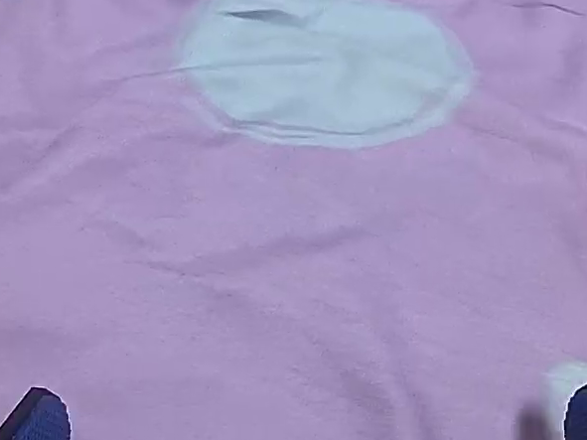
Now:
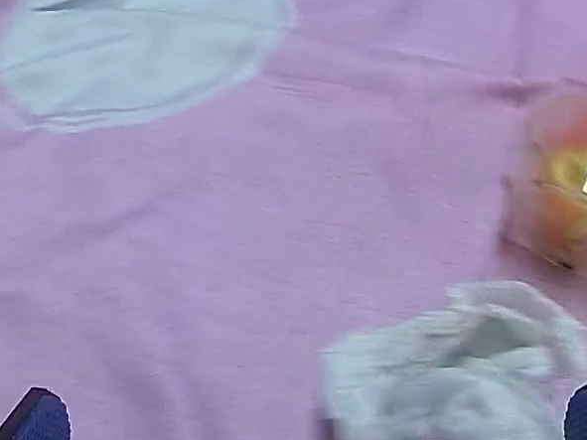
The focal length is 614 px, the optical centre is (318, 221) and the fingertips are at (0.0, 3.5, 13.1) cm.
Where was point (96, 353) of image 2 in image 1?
[322, 357]
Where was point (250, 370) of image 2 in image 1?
[459, 388]
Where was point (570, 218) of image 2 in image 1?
out of view
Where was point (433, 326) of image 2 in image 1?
out of view
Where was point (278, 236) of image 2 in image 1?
[478, 275]
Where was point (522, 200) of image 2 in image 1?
out of view
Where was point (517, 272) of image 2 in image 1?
out of view
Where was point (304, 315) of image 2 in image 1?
[502, 346]
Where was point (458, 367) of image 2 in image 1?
out of view
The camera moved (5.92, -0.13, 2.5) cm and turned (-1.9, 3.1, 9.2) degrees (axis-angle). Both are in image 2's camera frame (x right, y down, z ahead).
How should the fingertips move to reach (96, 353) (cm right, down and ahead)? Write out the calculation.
Same point in image 1: (322, 357)
Lens distortion: significant, but it mostly cancels in the depth
Without the rotation = (322, 357) rotated by (1.9, -3.1, -9.2) degrees = (309, 336)
Shift in x = 309 - 96 = 213 px
Pixels from centre = 309 - 318 = -9 px
Depth = (focal length * move right - pixels from centre * move ahead) / shift = (614 * 5.92 - (-9) * 2.5) / 213 = (3634.88 - (-22.5)) / 213 = 3657.38 / 213 = 17.2 cm
Right of the camera ≈ -6.6 cm
Down from the camera ≈ 3.9 cm
Offset = (right, down, depth) - fingertips = (-6.6, 3.9, 17.2) - (0.0, 3.5, 13.1) = (-6.6, 0.4, 4.1) cm
Between the fingers? no
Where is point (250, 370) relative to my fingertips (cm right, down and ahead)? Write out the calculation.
Same point in image 1: (459, 388)
Lens distortion: small
Without the rotation = (459, 388) rotated by (1.9, -3.1, -9.2) degrees = (446, 343)
Shift in x = 446 - 250 = 196 px
Pixels from centre = 446 - 318 = 128 px
Depth = (focal length * move right - pixels from centre * move ahead) / shift = (614 * 5.92 - 128 * 2.5) / 196 = (3634.88 - 320) / 196 = 3314.88 / 196 = 16.9 cm
Right of the camera = (x - centre x) * depth / focal length = (250 - 318) * 16.9 / 614 = -1.9 cm
Down from the camera = (y - centre y) * depth / focal length = (370 - 221) * 16.9 / 614 = 4.1 cm
Offset = (right, down, depth) - fingertips = (-1.9, 4.1, 16.9) - (0.0, 3.5, 13.1) = (-1.9, 0.6, 3.8) cm
Between the fingers? no
